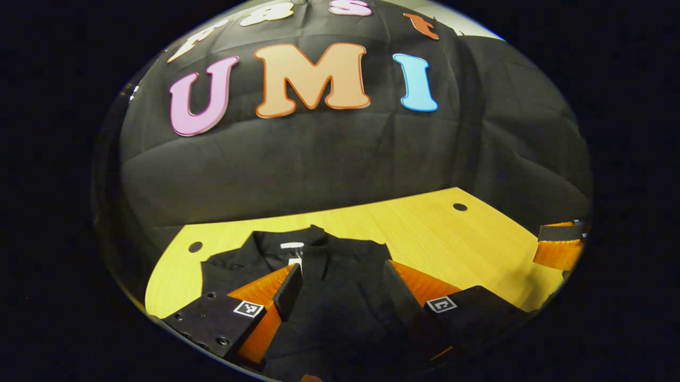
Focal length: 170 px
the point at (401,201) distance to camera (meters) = 0.533
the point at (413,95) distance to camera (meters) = 0.411
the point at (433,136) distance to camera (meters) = 0.473
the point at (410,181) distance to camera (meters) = 0.548
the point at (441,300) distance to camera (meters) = 0.061
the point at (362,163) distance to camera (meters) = 0.510
